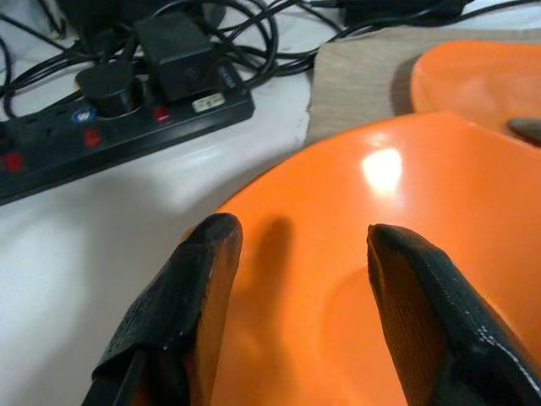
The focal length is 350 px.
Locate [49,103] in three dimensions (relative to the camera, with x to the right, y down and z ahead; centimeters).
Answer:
(-20.7, -9.1, 31.3)

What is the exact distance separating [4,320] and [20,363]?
2.8 centimetres

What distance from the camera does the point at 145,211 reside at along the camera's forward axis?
0.735ft

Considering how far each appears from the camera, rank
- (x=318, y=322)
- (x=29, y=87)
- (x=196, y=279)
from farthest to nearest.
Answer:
(x=29, y=87), (x=318, y=322), (x=196, y=279)

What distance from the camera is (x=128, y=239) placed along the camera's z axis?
21.0 centimetres

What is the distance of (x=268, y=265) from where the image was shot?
0.15m

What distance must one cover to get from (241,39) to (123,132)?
18.0 cm

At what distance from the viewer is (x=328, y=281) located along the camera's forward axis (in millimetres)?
169

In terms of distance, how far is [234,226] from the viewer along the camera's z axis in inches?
3.82

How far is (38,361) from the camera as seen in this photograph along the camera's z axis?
16.6cm

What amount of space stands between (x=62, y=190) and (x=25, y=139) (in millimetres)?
45

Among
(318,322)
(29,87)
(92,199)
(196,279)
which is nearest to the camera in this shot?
(196,279)

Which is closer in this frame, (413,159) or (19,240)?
(413,159)

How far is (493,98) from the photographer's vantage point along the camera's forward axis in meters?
0.27

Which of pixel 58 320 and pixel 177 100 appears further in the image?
pixel 177 100

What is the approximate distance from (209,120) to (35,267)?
152 mm

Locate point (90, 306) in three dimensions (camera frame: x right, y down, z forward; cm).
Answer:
(-9.9, 5.6, 18.3)

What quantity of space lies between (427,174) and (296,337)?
4.10 inches

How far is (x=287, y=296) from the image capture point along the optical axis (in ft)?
0.51

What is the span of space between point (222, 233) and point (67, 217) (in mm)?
185

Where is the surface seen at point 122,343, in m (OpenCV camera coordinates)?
(-0.027, 0.025, 0.059)

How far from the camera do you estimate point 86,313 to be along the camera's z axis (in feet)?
0.59

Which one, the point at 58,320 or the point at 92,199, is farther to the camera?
the point at 92,199
